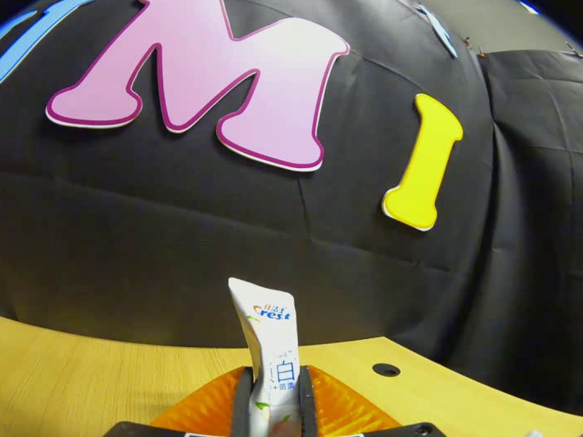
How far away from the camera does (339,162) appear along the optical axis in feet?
1.206

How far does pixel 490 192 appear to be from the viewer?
2.027 ft

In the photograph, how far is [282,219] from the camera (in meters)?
0.339

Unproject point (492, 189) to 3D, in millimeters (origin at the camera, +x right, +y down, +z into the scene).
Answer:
(612, -126, 630)

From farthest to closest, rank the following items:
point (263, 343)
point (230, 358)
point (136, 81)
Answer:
point (230, 358)
point (136, 81)
point (263, 343)

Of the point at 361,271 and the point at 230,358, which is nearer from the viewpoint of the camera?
the point at 230,358

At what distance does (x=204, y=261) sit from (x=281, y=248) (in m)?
0.101

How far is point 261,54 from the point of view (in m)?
0.290

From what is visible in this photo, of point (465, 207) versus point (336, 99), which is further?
point (465, 207)

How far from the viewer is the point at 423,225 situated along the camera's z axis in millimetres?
467

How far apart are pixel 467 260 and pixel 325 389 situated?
2.150 feet

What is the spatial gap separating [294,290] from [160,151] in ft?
0.899

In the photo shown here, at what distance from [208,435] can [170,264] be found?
0.266m

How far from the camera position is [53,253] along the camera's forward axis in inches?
8.46

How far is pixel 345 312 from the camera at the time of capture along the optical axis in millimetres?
418

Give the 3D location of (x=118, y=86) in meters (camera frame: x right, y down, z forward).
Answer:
(-0.191, -0.183, 0.218)

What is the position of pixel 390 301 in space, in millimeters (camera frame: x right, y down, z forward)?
(198, 179, 467)

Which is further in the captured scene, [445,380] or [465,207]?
[465,207]

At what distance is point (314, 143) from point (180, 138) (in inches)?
6.80

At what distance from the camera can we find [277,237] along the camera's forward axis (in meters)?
0.340

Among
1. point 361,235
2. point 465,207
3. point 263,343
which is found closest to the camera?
point 263,343

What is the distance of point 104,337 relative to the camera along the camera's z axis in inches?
10.31

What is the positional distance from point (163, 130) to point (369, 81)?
331 mm
